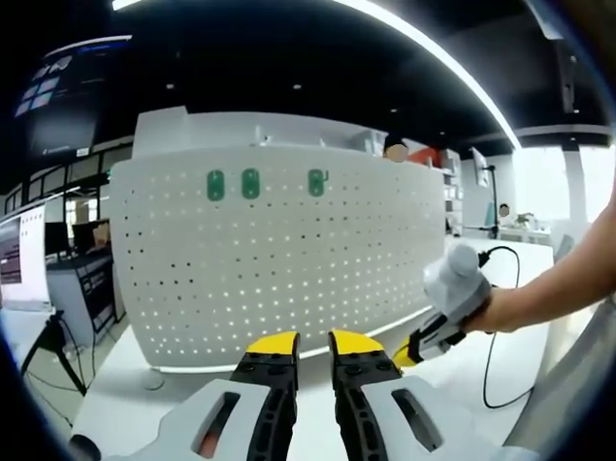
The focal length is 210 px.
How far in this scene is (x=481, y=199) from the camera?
3530mm

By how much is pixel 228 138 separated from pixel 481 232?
331.7cm

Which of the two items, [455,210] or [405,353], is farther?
[455,210]

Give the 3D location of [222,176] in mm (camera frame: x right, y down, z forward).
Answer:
(-124, -78, 274)

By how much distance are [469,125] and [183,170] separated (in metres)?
4.640

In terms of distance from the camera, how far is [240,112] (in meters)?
2.506

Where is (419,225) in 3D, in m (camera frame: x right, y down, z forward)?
(0.253, -0.013, 0.421)

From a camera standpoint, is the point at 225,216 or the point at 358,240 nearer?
the point at 225,216

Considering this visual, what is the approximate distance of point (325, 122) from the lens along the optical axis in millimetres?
2951

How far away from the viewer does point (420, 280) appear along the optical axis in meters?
0.439

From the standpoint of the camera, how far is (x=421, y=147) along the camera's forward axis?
374.0cm

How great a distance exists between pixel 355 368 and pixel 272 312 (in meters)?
0.276

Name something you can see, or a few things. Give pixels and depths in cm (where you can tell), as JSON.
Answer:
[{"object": "black cable", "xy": [485, 377]}, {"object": "tripod", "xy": [55, 352]}, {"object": "white pegboard", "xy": [277, 260], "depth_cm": 31.3}, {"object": "white table", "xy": [123, 405]}]

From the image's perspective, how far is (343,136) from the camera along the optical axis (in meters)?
3.082

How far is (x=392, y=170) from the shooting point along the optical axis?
1.252 ft

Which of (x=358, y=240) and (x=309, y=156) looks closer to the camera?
(x=309, y=156)

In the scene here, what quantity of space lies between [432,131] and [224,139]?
145.77 inches

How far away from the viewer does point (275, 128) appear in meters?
2.703
